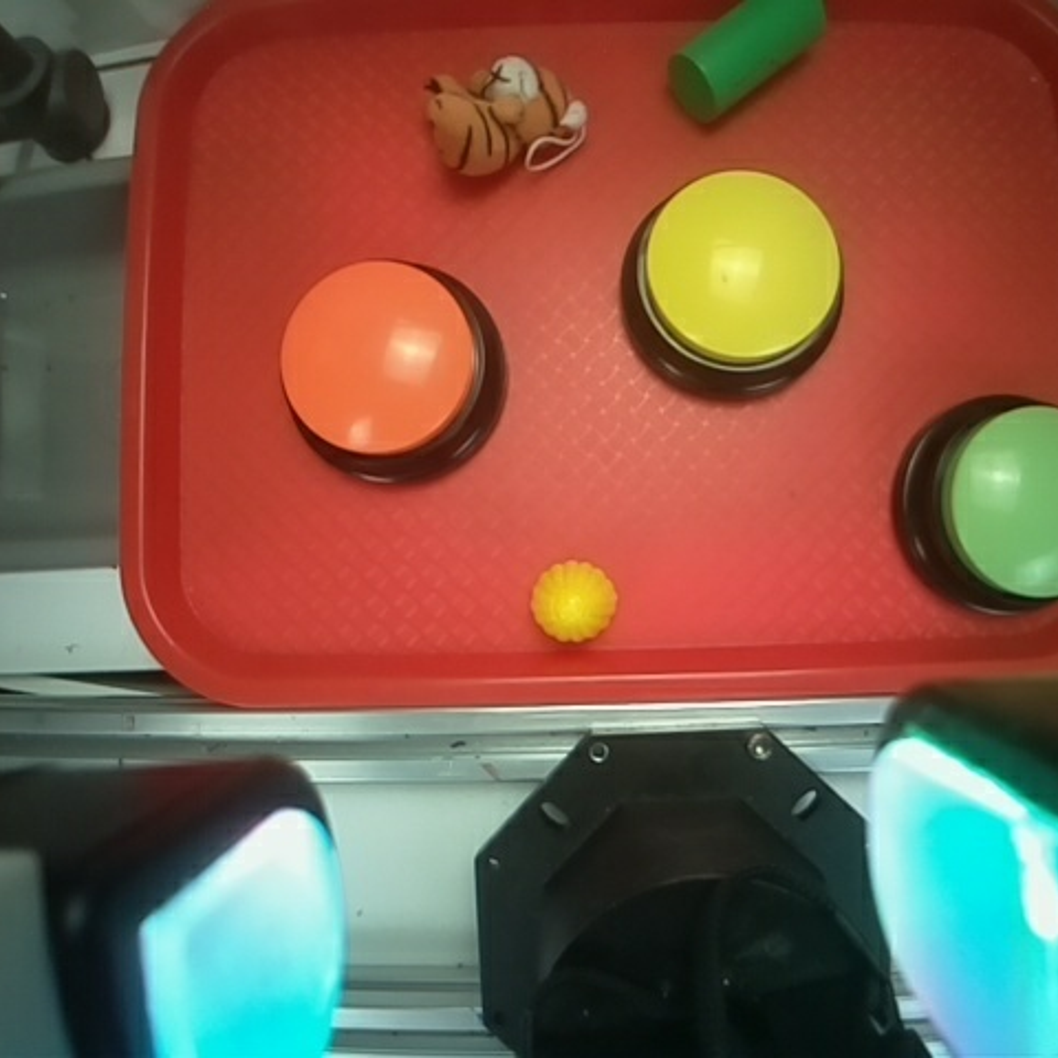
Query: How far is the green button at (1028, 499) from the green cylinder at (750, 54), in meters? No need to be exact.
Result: Around 0.19 m.
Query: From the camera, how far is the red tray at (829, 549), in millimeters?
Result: Around 283 mm.
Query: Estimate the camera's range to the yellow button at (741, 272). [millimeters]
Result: Around 251 mm.
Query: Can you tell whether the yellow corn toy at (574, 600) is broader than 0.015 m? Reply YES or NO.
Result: YES.
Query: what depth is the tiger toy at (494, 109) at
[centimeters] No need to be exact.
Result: Around 26 cm.
